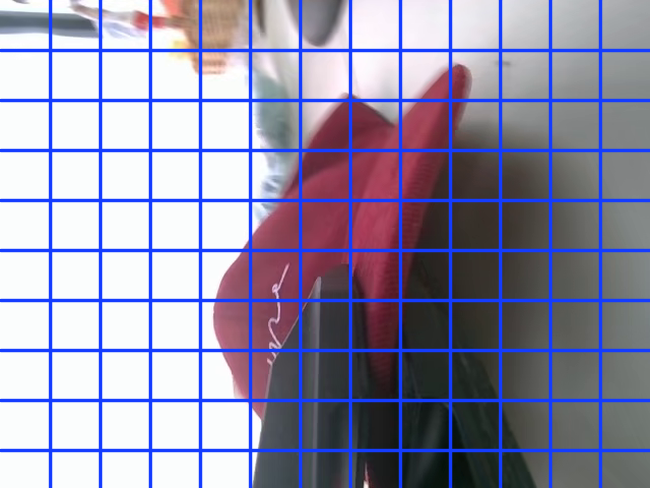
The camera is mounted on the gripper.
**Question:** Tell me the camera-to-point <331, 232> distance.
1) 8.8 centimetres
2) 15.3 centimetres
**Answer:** 2) 15.3 centimetres

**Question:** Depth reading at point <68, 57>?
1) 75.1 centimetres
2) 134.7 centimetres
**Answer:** 1) 75.1 centimetres

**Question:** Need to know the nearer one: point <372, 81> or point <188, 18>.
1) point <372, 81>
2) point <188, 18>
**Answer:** 1) point <372, 81>

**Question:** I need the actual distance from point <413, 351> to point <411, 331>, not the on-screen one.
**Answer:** 0.4 centimetres

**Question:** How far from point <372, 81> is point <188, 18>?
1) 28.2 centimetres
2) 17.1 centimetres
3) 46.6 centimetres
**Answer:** 3) 46.6 centimetres

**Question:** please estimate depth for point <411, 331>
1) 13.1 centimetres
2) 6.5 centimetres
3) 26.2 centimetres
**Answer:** 2) 6.5 centimetres

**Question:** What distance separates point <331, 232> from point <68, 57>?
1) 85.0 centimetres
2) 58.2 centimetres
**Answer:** 1) 85.0 centimetres

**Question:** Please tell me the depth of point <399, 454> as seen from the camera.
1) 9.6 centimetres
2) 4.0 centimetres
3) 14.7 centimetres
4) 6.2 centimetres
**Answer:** 4) 6.2 centimetres

